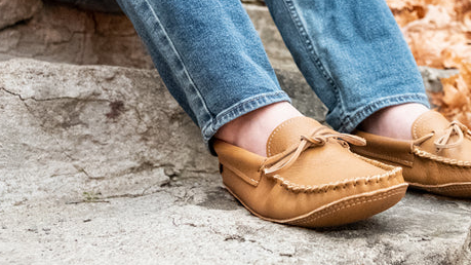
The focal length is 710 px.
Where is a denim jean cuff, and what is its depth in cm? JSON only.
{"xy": [370, 109], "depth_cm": 103.6}
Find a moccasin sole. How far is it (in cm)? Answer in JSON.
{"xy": [339, 209], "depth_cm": 82.9}
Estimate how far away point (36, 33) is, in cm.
140.4
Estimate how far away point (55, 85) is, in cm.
112.0
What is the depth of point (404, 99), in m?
1.048
